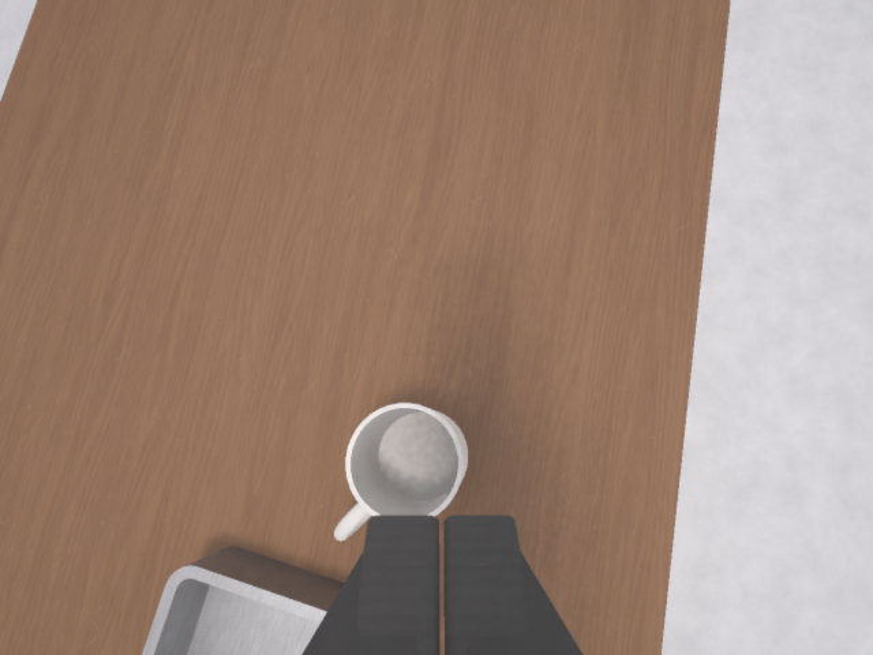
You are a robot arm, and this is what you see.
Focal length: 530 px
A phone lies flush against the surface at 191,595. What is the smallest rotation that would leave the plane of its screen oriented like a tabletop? 90°
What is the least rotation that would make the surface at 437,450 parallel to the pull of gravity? 90°
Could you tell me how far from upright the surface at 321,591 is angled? 0°
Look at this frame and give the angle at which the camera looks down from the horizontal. 78°
